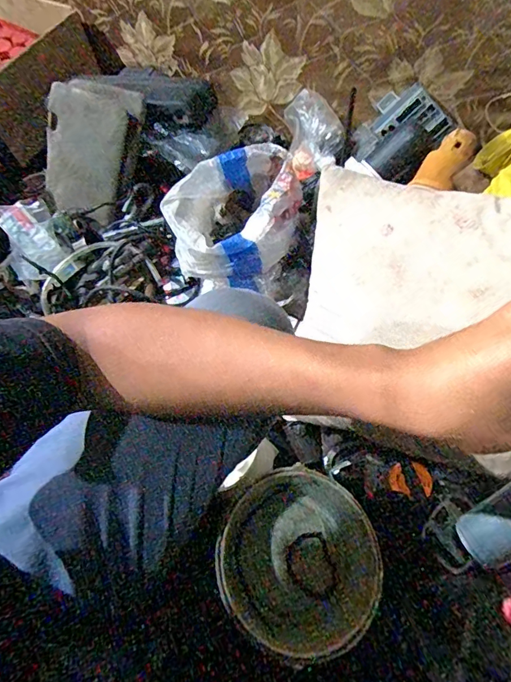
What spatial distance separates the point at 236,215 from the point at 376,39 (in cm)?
39.2

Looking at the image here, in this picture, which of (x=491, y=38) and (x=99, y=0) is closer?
(x=491, y=38)

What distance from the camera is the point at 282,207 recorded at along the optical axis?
2.286 feet

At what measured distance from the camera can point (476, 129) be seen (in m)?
0.759

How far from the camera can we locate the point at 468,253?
52.2 cm

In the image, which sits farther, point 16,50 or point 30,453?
point 16,50

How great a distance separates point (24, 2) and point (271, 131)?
0.583m

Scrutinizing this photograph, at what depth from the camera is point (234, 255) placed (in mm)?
709

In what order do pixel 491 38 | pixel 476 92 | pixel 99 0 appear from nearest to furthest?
pixel 491 38 < pixel 476 92 < pixel 99 0

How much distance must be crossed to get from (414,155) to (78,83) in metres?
0.601

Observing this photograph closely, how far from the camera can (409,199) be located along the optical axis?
57.7 centimetres

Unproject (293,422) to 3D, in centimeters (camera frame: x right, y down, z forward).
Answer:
(5.7, 12.3, 69.5)

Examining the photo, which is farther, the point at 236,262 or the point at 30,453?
the point at 236,262

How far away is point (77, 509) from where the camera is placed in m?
0.398

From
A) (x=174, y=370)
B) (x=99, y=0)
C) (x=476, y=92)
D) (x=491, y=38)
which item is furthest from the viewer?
(x=99, y=0)

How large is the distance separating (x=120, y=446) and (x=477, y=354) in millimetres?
297

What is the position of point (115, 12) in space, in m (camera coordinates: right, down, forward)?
(-0.301, -0.703, 0.844)

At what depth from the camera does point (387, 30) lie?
69.3 cm

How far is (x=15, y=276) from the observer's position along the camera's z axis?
29.56 inches

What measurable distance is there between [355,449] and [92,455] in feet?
1.417

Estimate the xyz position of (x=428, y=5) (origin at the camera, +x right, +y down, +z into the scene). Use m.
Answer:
(0.277, -0.534, 0.646)

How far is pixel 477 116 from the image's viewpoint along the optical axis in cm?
74.2

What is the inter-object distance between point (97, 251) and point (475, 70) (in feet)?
2.359
